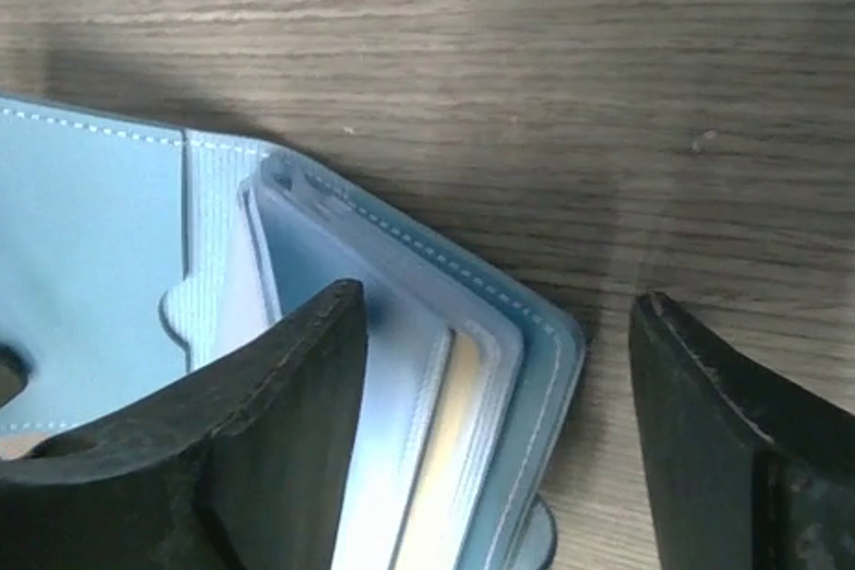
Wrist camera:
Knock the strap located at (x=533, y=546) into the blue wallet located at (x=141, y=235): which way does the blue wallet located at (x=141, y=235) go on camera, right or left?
Left.

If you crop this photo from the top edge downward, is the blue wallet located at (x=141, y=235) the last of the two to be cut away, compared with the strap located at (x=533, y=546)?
No.

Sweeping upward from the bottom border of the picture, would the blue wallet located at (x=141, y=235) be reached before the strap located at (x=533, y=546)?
No.

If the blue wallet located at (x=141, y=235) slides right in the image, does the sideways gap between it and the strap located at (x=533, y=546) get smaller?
Yes.

